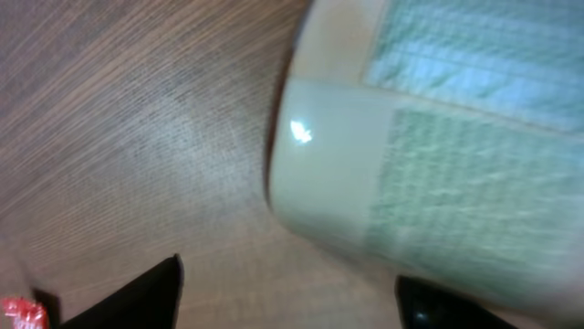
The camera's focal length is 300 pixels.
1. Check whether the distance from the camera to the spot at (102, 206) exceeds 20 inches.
No.
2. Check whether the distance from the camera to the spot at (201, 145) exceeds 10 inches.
No.
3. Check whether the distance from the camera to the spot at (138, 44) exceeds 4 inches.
Yes.
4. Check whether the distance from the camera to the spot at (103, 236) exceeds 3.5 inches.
Yes.
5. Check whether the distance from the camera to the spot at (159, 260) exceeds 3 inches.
Yes.
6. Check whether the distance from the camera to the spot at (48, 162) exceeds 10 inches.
No.
